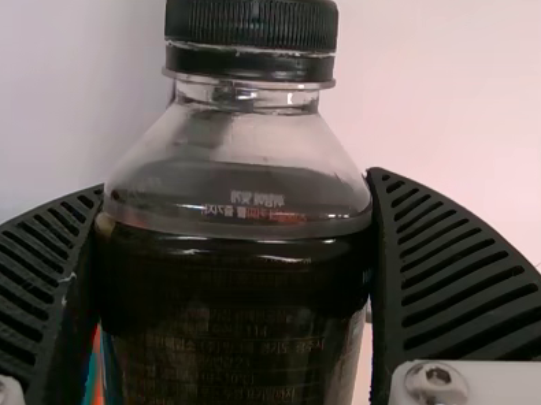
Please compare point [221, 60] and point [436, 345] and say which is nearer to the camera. point [436, 345]
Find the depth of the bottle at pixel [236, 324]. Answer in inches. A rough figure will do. ~4 in
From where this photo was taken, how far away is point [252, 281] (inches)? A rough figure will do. ~4 in
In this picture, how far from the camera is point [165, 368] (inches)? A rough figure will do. ~4 in
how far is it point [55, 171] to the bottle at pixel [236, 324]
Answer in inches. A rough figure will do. ~16 in
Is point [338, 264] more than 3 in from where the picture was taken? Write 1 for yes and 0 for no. 1
